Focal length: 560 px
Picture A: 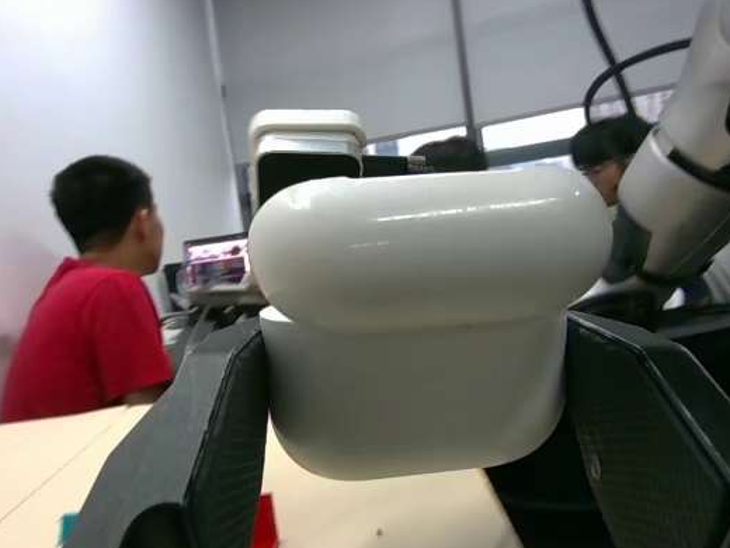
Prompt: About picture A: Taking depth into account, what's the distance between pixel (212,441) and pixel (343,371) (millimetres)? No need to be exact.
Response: 27 mm

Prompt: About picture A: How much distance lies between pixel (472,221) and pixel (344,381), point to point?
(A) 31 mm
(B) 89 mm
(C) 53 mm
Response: A

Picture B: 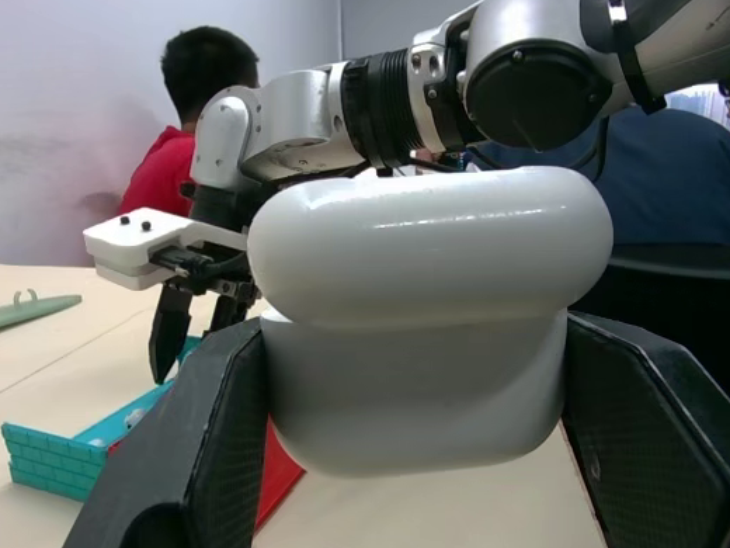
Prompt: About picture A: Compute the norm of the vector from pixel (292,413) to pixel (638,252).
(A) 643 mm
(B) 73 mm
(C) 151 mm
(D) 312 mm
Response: D

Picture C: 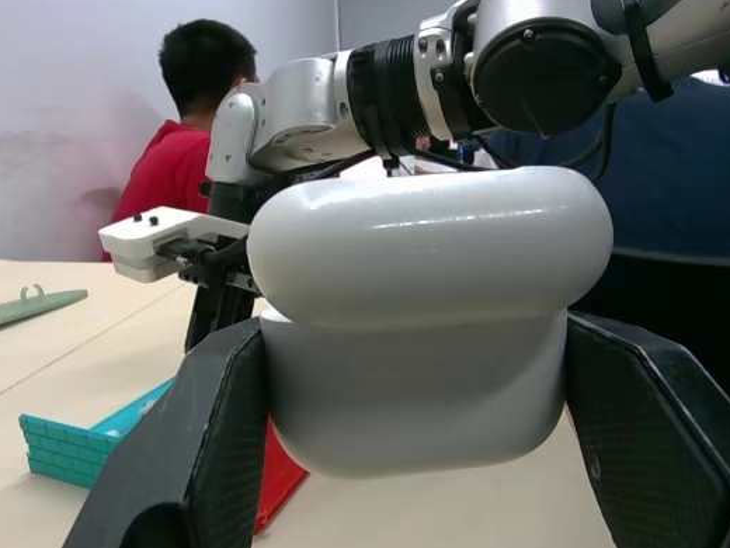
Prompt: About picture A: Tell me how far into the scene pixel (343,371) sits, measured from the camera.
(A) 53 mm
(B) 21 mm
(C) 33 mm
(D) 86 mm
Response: D

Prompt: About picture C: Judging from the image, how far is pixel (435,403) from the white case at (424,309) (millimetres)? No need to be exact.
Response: 19 mm

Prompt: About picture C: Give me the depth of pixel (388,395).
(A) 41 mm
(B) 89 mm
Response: B

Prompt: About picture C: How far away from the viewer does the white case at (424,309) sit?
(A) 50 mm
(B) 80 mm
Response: B

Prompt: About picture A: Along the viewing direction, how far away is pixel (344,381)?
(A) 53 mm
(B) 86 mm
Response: B

